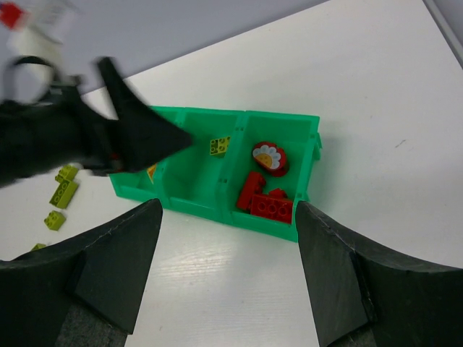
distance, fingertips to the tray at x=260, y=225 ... 281 mm
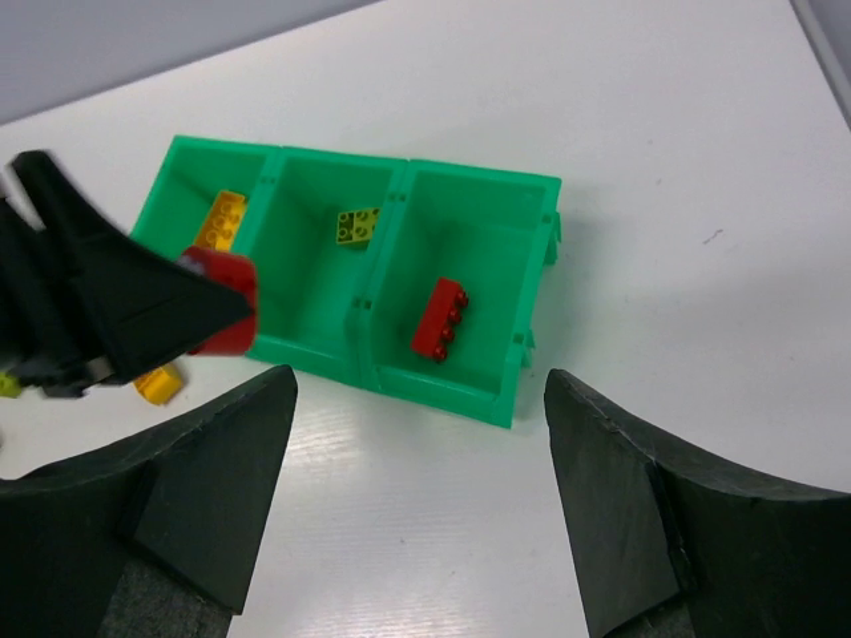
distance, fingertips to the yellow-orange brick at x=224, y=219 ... 415 mm
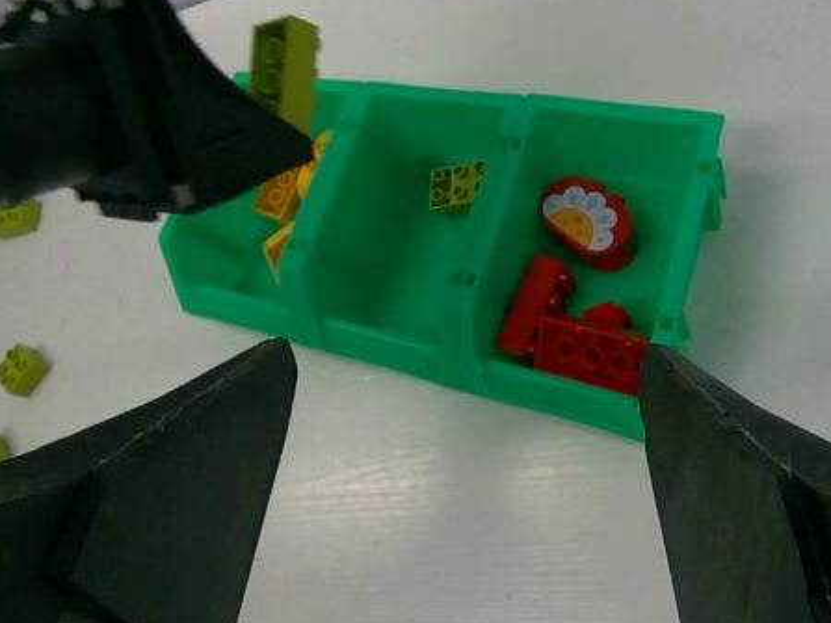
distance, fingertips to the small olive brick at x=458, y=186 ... 362 mm
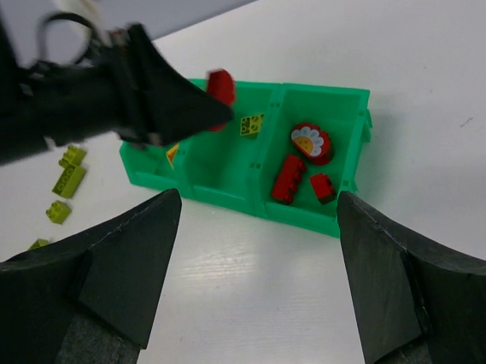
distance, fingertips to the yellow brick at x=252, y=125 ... 375 mm
